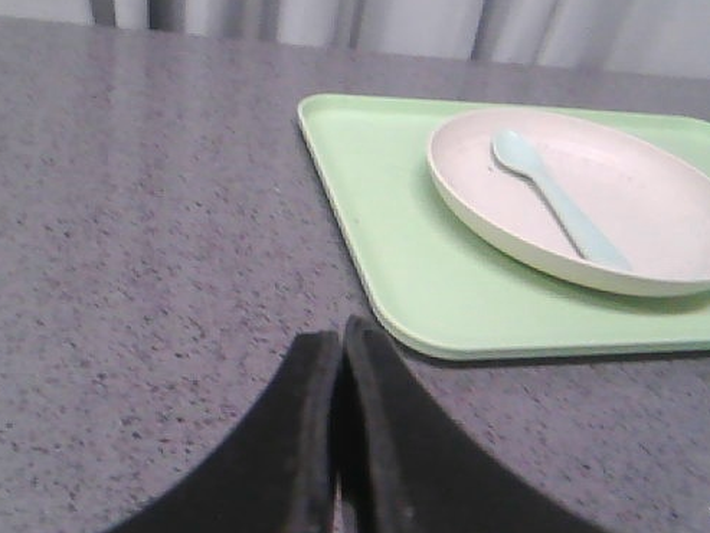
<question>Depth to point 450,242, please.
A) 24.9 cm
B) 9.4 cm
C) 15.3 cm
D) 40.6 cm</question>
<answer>D</answer>
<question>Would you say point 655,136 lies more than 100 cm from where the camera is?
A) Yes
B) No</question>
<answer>B</answer>
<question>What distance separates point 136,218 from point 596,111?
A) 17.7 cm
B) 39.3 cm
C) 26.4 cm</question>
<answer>B</answer>
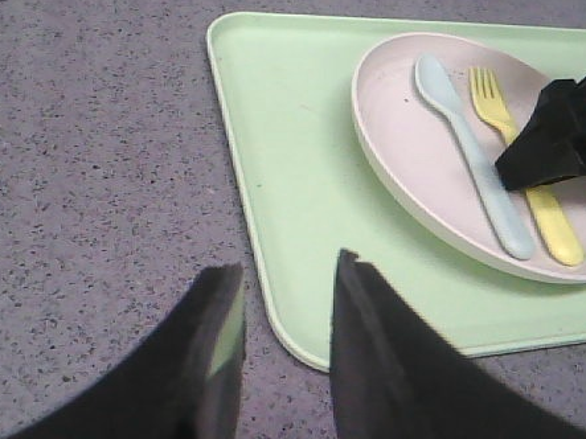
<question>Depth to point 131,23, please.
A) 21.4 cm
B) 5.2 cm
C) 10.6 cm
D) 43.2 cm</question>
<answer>D</answer>
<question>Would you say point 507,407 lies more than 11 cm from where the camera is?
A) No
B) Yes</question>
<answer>A</answer>
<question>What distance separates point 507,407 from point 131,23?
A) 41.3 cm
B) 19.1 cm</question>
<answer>A</answer>
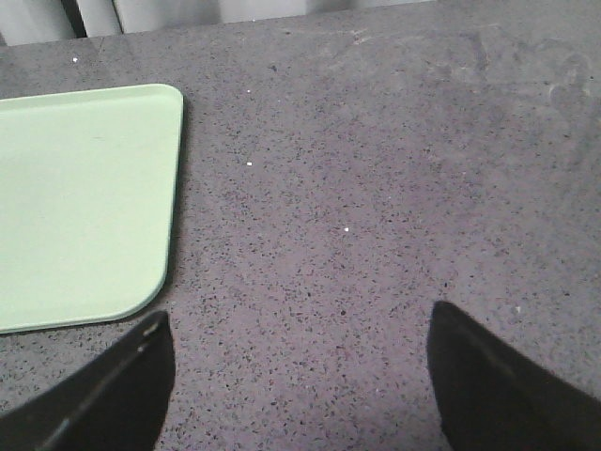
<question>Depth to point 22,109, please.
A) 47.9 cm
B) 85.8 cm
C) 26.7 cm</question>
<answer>A</answer>
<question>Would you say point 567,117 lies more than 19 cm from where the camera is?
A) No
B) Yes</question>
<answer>B</answer>
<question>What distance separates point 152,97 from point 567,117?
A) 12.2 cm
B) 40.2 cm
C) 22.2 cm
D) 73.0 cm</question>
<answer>B</answer>
